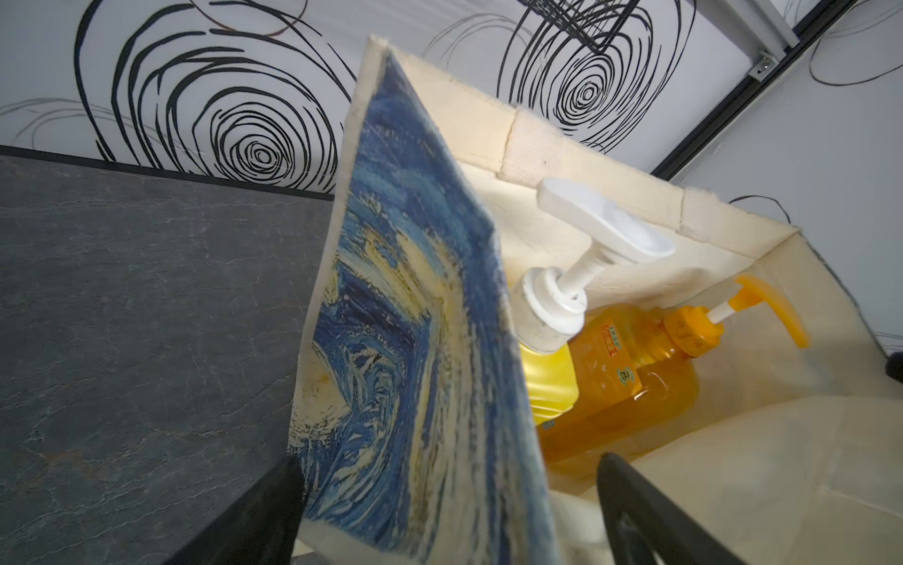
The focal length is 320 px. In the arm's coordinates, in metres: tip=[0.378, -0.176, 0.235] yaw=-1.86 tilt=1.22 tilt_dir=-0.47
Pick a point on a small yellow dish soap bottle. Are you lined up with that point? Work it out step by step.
Small yellow dish soap bottle: at (547, 293)
Spot straight below the gripper: (323, 535)
Gap right in the picture: about 0.039 m
Gap up in the picture: about 0.063 m
Picture right, in the arm's axes = (cos(yaw), sin(yaw)) = (cos(-1.86), sin(-1.86)) = (-0.285, -0.958)
Picture up, in the arm's axes = (-sin(yaw), cos(yaw)) = (0.958, -0.285)
Move = gap right * picture right + gap up * picture up = 0.039 * (-0.285, -0.958) + 0.063 * (0.958, -0.285) = (0.049, -0.055) m
Target = tip + move = (0.378, -0.176) + (0.049, -0.055) = (0.427, -0.231) m
Distance to move = sqrt(0.049^2 + (-0.055)^2) = 0.074 m
Lined up (within 0.02 m)? 0.074 >= 0.02, so no
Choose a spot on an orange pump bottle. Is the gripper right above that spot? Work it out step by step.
Orange pump bottle: at (635, 350)
Spot straight below the gripper: (323, 535)
Gap right in the picture: about 0.195 m
Gap up in the picture: about 0.109 m
Picture right, in the arm's axes = (cos(yaw), sin(yaw)) = (cos(-1.86), sin(-1.86)) = (-0.285, -0.958)
Picture up, in the arm's axes = (-sin(yaw), cos(yaw)) = (0.958, -0.285)
Move = gap right * picture right + gap up * picture up = 0.195 * (-0.285, -0.958) + 0.109 * (0.958, -0.285) = (0.049, -0.218) m
Target = tip + move = (0.378, -0.176) + (0.049, -0.218) = (0.427, -0.394) m
Distance to move = sqrt(0.049^2 + (-0.218)^2) = 0.223 m
Lined up (within 0.02 m)? 0.223 >= 0.02, so no
